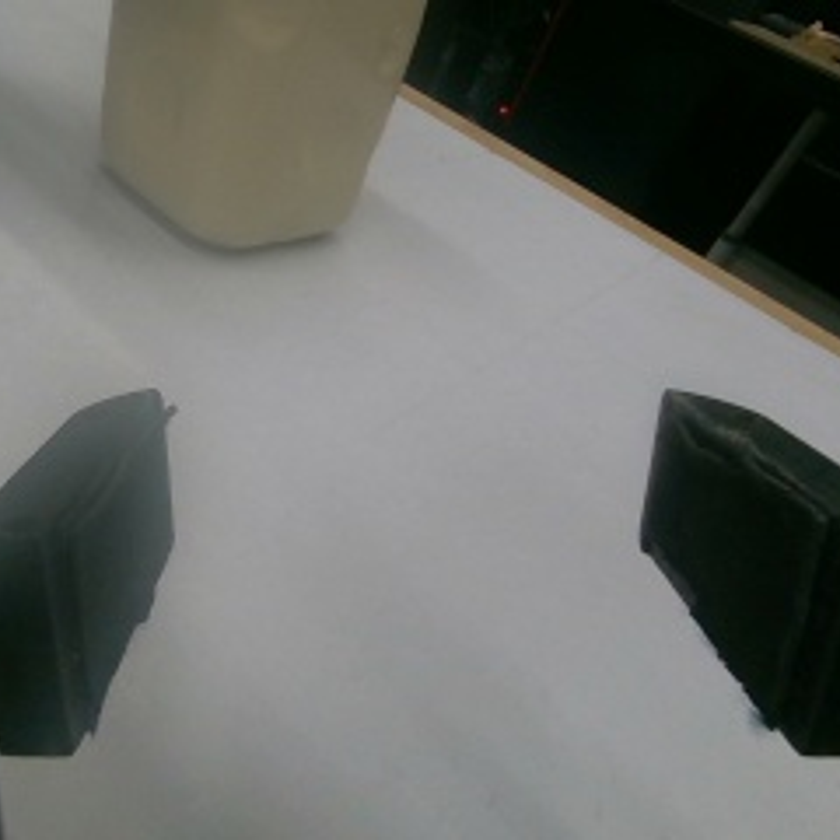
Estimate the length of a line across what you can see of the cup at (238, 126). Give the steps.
Actual size ≈ 9.9 cm
Edges: (103, 126), (383, 126)
Size in the image = 383 - 103 = 280 px
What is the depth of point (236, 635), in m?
0.16
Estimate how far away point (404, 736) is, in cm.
15.2
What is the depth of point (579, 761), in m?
0.16
